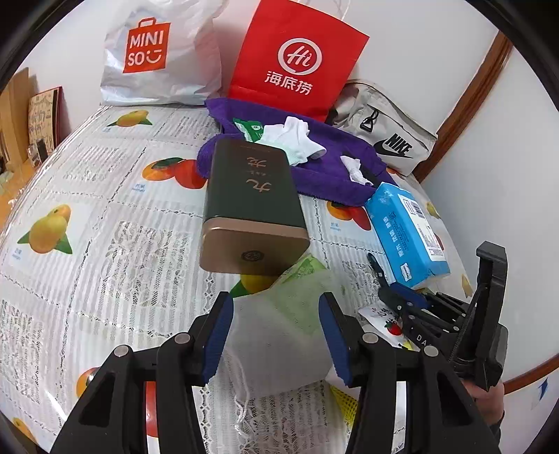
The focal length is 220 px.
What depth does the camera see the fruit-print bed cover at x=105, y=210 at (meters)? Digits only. 0.168
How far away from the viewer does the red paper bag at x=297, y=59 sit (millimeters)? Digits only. 305
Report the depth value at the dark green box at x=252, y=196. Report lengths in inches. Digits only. 6.4
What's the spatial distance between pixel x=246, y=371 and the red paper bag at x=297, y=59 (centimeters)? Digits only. 48.8
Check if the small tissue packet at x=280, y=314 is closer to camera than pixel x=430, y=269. Yep
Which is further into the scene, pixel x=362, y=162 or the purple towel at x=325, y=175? pixel x=362, y=162
